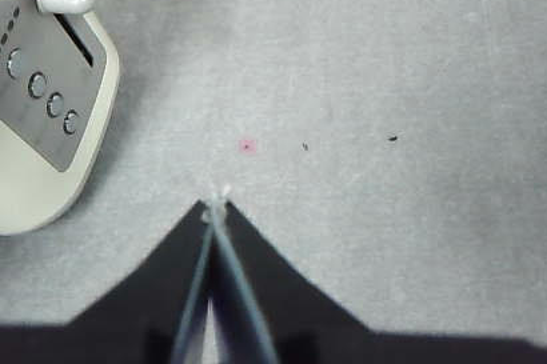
Splitting the photo into two halves along a vertical line through the gripper, is the button at pixel [36, 83] found in the right or left part?
a) right b) left
-> b
Is the button at pixel [36, 83] inside a full-height crop that spans from the image's right edge to the gripper?
a) no b) yes
-> a
